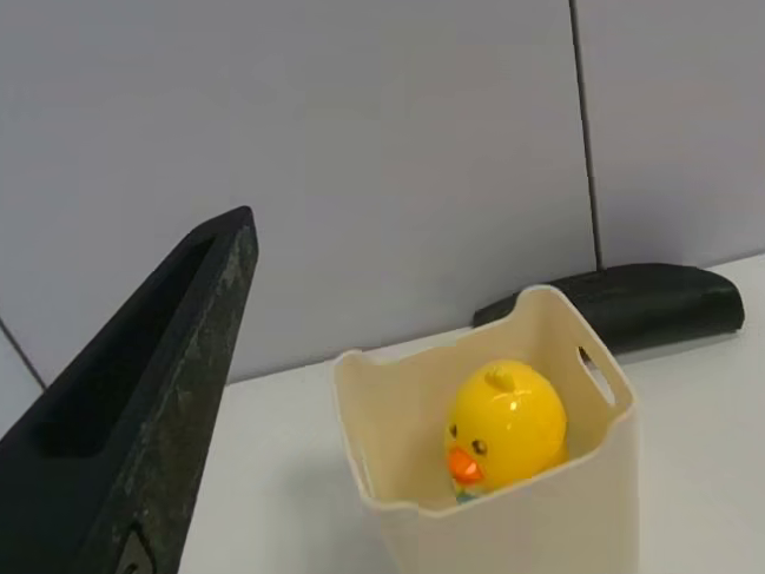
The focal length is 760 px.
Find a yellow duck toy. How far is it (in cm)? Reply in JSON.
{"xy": [506, 423], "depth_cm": 33.3}
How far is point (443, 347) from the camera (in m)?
0.372
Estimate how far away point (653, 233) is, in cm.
54.2
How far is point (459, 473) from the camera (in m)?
0.340
